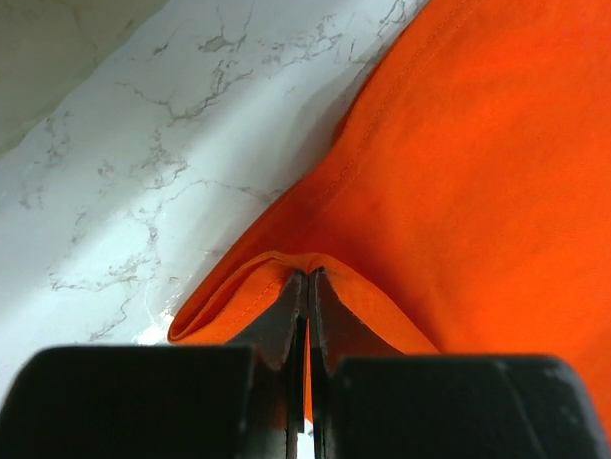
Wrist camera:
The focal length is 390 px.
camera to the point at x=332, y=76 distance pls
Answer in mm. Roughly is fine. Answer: 176
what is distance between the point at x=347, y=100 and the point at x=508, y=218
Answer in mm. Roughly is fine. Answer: 120
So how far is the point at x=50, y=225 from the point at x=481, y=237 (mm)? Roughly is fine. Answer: 219
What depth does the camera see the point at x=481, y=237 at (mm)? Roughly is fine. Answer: 225
